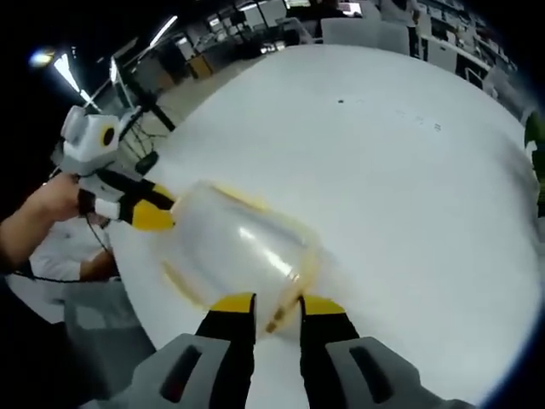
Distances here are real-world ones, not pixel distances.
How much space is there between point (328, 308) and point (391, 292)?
12.6 cm

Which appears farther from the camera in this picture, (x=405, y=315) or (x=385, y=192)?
(x=385, y=192)

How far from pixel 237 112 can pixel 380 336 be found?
1.687 feet

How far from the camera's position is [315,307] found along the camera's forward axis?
8.7 centimetres

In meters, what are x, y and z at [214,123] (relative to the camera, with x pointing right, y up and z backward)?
(-0.160, 0.224, -0.415)

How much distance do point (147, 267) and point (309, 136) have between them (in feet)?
1.250

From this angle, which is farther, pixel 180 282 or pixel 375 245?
pixel 180 282

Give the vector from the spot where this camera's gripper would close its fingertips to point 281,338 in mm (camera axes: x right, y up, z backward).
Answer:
(-4, -90, -38)

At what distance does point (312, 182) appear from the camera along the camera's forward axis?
0.796 ft

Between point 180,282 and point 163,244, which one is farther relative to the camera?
point 163,244

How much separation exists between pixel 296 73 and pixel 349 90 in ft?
0.703

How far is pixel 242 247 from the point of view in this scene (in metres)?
0.220

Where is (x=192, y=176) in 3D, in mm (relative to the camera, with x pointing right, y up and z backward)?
(-169, 66, -335)

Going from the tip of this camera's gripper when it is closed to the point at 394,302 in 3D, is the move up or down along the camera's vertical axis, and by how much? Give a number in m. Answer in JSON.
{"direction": "down", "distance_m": 0.046}

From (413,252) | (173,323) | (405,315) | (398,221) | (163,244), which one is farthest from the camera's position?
(163,244)

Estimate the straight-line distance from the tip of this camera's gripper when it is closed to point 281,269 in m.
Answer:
0.069

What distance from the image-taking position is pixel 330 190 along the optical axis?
22.9 cm

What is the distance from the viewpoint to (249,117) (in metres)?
0.374

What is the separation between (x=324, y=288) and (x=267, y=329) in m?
0.080

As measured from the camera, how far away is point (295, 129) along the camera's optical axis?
30.6 cm

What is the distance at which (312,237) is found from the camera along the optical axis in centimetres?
21.0

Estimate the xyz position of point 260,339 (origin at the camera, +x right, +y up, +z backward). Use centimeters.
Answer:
(-1.8, -15.2, -17.1)

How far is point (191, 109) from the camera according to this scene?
240.2 centimetres

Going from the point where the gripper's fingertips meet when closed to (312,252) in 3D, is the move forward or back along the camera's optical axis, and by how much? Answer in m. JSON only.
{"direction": "forward", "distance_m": 0.073}

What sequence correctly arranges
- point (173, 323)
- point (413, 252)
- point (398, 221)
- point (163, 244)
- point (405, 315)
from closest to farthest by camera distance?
point (405, 315) → point (413, 252) → point (398, 221) → point (173, 323) → point (163, 244)

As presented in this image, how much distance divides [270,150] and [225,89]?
464 millimetres

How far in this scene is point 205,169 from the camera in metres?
0.331
